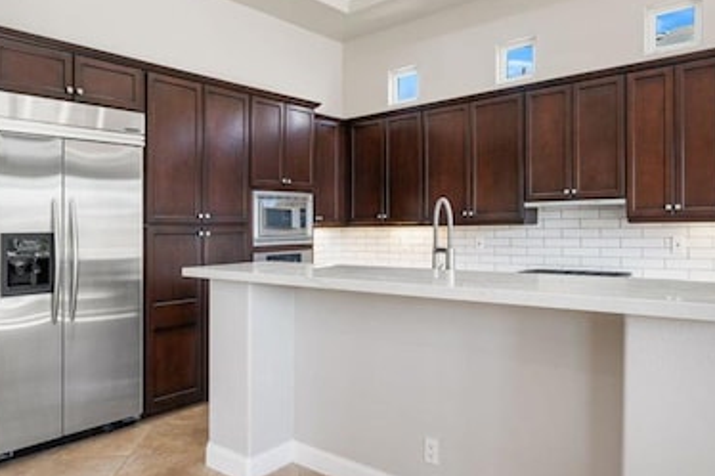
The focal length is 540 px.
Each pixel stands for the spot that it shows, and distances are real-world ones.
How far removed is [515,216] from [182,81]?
2.98 meters

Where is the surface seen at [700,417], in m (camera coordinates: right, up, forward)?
(1.02, -0.54, 1.63)

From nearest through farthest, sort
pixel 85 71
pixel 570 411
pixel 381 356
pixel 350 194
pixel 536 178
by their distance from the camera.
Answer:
1. pixel 570 411
2. pixel 381 356
3. pixel 85 71
4. pixel 536 178
5. pixel 350 194

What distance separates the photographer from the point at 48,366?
333cm

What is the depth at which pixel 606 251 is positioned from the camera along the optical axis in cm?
467

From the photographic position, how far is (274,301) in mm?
3074

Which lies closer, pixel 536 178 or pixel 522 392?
pixel 522 392

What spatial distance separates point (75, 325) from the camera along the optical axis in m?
3.48

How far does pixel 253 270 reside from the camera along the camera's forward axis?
9.79ft

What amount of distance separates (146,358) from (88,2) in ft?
9.08

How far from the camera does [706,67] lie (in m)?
3.93

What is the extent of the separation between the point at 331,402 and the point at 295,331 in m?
0.46

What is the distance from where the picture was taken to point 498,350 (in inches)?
93.4

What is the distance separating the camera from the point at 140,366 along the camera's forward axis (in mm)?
3851

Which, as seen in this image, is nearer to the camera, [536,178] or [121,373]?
[121,373]

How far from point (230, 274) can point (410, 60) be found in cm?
385

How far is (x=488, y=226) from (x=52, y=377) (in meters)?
3.85

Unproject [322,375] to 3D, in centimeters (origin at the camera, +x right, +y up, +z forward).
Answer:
(-21, -79, 307)

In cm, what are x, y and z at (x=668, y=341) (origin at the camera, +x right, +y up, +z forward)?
(96, -32, 169)

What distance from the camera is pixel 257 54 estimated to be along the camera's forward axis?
5474mm

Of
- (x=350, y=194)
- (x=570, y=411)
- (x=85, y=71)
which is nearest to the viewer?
(x=570, y=411)

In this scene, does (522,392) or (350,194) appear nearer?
(522,392)

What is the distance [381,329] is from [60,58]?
2.70 meters
